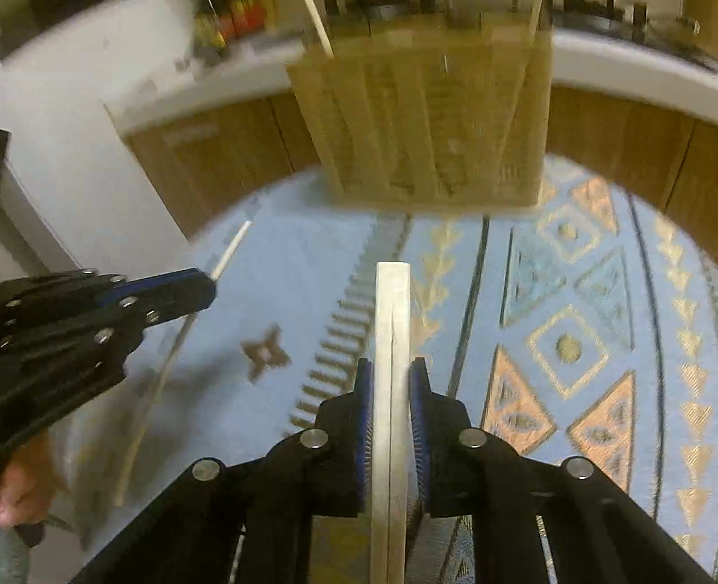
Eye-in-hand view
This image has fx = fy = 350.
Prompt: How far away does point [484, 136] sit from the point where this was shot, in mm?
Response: The depth is 209 millimetres.

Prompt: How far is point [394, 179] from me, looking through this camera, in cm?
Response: Looks like 26.6 centimetres.

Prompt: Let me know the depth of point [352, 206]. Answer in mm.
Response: It's 307 millimetres away.

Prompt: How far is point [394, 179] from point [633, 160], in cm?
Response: About 35.0 centimetres.

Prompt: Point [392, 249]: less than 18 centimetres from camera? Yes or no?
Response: no

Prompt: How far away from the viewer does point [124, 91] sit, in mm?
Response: 524 millimetres, roughly.

